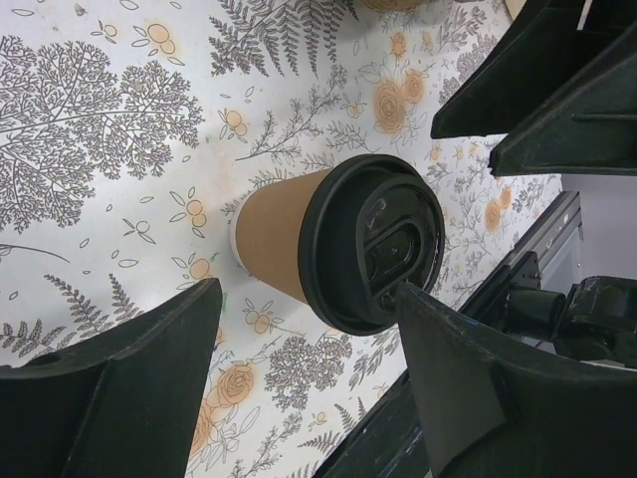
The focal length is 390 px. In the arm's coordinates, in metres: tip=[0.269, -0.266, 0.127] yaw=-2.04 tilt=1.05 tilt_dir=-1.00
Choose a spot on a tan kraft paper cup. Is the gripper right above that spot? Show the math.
Tan kraft paper cup: at (269, 218)
Spot straight below the gripper: (188, 268)
Error right in the image ≈ 0.020 m
Error up in the image ≈ 0.028 m
Image right, in the arm's axes = (cos(yaw), sin(yaw)) = (cos(-2.04), sin(-2.04)) = (-0.452, -0.892)
Image up, in the arm's axes = (-sin(yaw), cos(yaw)) = (0.892, -0.452)
Move = error right · image right + error up · image up = 0.020 · (-0.452, -0.892) + 0.028 · (0.892, -0.452) = (0.016, -0.030) m
New position = tip + move = (0.269, -0.266) + (0.016, -0.030) = (0.285, -0.296) m
Distance to move = √(0.016² + (-0.030)²) = 0.034 m
Lined up (within 0.02 m)? 0.034 ≥ 0.02, so no
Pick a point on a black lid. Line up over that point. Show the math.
Black lid: at (372, 228)
Spot straight below the gripper: (188, 268)
Error right in the image ≈ 0.034 m
Error up in the image ≈ 0.023 m
Image right, in the arm's axes = (cos(yaw), sin(yaw)) = (cos(-2.04), sin(-2.04)) = (-0.452, -0.892)
Image up, in the arm's axes = (-sin(yaw), cos(yaw)) = (0.892, -0.452)
Move = error right · image right + error up · image up = 0.034 · (-0.452, -0.892) + 0.023 · (0.892, -0.452) = (0.005, -0.041) m
New position = tip + move = (0.269, -0.266) + (0.005, -0.041) = (0.274, -0.307) m
Distance to move = √(0.005² + (-0.041)²) = 0.041 m
Lined up to begin with (within 0.02 m)? 0.041 ≥ 0.02, so no
